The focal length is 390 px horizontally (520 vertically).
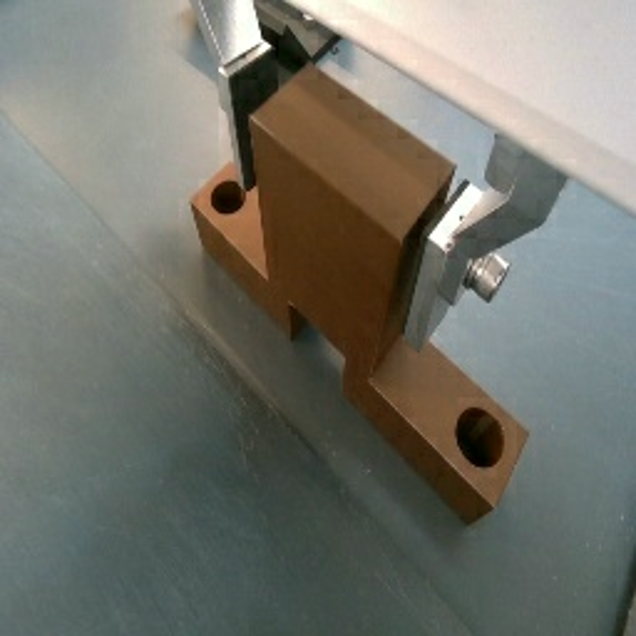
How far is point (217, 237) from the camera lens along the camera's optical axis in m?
0.205

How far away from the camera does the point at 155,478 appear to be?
0.130 meters

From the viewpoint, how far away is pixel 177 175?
257 millimetres

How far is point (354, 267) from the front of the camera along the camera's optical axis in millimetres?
129

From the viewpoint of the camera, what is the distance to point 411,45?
0.074 m

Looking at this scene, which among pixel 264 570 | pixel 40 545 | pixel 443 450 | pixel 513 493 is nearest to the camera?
pixel 40 545

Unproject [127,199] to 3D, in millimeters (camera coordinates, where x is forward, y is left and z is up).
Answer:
(249, 118, 57)

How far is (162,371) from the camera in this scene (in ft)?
0.549

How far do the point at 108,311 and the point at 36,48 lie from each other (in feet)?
0.818

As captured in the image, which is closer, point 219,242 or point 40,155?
point 219,242

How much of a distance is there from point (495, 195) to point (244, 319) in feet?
0.482

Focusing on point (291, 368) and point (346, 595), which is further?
point (291, 368)

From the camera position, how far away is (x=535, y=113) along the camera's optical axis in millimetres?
64

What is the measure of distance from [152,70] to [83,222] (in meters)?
0.132

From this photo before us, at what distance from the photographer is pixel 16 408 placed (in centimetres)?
12.6

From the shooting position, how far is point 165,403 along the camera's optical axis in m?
0.155

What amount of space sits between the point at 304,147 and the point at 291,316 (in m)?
0.084

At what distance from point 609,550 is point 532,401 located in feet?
0.181

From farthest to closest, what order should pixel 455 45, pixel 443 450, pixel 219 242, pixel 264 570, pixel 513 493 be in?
pixel 219 242, pixel 513 493, pixel 443 450, pixel 264 570, pixel 455 45

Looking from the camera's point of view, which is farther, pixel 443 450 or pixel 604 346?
pixel 604 346

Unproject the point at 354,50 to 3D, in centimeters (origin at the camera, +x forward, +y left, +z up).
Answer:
(30.7, -3.4, 16.0)

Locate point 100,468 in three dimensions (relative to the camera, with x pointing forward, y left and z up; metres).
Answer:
(0.123, 0.067, -0.036)

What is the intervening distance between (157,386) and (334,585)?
3.57 inches
